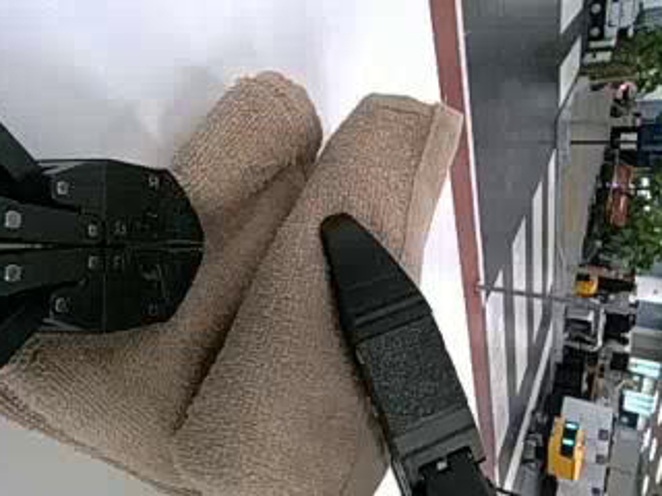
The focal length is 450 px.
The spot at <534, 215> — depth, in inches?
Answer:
187.6 in
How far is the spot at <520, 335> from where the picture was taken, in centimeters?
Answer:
487.9 cm
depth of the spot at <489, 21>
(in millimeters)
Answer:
3009 mm
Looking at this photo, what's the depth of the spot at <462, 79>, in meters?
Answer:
2.715 m
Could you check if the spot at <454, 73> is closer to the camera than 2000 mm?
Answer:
no
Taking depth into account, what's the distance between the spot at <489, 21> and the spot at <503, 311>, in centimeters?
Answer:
251.6 cm
